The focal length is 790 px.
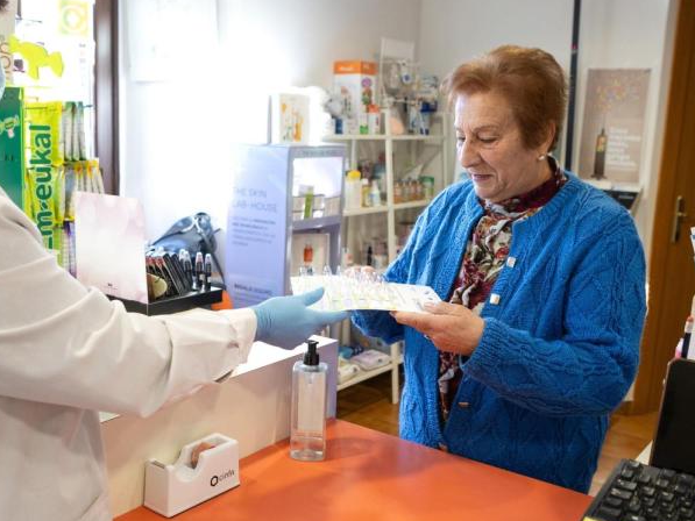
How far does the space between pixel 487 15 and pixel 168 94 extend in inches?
73.3

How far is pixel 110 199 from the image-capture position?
126cm

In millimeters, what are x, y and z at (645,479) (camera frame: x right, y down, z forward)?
(377, 278, 1009)

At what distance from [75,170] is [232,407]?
1.80 meters

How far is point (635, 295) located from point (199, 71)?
2510mm

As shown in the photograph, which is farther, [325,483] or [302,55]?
[302,55]

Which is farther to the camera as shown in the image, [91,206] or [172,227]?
[172,227]

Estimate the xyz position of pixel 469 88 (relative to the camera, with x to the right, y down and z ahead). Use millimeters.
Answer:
(240, -338, 1569)

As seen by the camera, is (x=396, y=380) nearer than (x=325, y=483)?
No

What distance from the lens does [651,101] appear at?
3.84 metres

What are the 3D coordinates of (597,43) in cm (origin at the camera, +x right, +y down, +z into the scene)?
(124, -107, 397)

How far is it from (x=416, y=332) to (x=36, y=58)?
59.1 inches

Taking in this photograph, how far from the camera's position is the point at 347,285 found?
146cm

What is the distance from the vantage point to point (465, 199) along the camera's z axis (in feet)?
5.64

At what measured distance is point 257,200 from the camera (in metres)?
3.35

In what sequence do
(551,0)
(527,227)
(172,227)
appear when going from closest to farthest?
(527,227)
(172,227)
(551,0)

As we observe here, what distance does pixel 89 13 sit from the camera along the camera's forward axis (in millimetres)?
3455

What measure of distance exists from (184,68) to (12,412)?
9.04 ft

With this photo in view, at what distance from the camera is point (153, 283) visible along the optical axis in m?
1.43

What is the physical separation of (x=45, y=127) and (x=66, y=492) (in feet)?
5.70

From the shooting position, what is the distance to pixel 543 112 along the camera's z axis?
5.09ft

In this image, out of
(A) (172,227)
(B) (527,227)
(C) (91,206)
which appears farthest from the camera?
(A) (172,227)

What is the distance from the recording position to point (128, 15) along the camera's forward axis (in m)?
3.58
